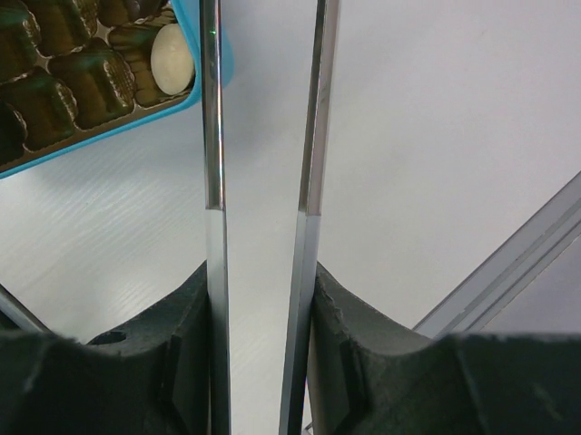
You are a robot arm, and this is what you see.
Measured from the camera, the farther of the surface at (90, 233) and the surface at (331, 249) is the surface at (331, 249).
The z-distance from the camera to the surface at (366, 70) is 34.7 cm.
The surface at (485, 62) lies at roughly 37.3 cm from the camera.
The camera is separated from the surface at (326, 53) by 10.0 cm.
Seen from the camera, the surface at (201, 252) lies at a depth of 33.1 cm.
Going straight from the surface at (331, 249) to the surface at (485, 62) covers 22.4 cm.
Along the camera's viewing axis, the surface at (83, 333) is 31.5 cm out.
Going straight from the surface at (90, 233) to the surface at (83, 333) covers 8.5 cm.
